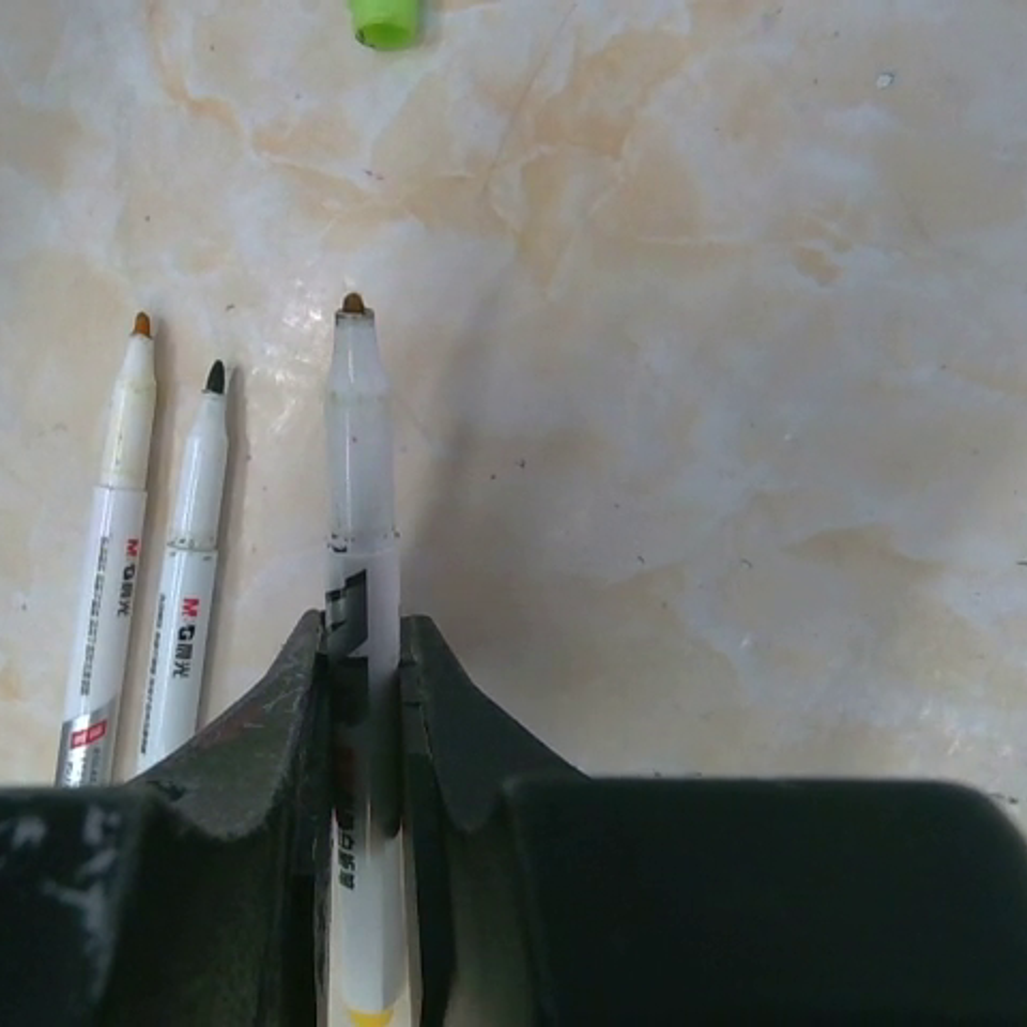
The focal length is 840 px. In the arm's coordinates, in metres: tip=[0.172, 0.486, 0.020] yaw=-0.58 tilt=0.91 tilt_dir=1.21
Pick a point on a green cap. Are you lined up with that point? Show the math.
Green cap: at (386, 33)
Where the gripper would land if lowered straight down: (384, 630)
Error right in the picture ≈ 0.002 m
Error up in the picture ≈ 0.104 m
Picture right, in the arm's axes = (cos(yaw), sin(yaw)) = (cos(-0.58), sin(-0.58)) = (0.836, -0.548)
Picture up, in the arm's axes = (-sin(yaw), cos(yaw)) = (0.548, 0.836)
Move = error right × picture right + error up × picture up = 0.002 × (0.836, -0.548) + 0.104 × (0.548, 0.836) = (0.059, 0.086) m
Goal = tip + move = (0.172, 0.486) + (0.059, 0.086) = (0.231, 0.572) m
Length of the move = √(0.059² + 0.086²) = 0.104 m
Lined up (within 0.02 m)? 0.104 ≥ 0.02, so no
